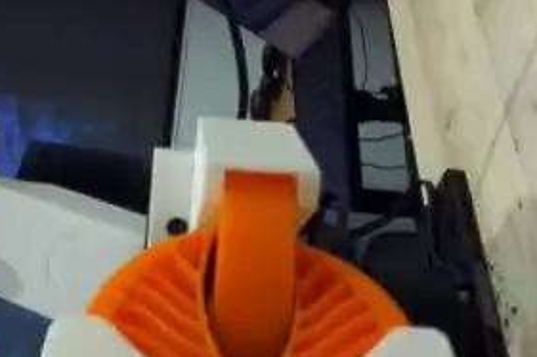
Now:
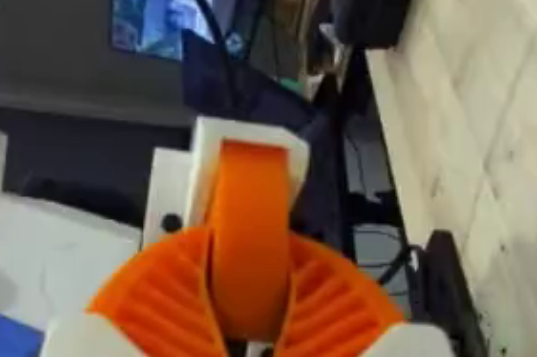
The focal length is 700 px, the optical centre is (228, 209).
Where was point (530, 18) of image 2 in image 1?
out of view
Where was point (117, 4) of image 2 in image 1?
out of view
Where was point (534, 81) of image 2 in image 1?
out of view
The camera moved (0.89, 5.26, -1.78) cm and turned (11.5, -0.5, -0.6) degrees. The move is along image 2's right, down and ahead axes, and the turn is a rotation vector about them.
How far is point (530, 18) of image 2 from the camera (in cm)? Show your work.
Same point in image 1: out of view, so can't triangulate
Depth by eye ≈ 38.8 cm
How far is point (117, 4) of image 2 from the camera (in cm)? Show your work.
Same point in image 1: out of view, so can't triangulate
Depth by eye ≈ 149.6 cm
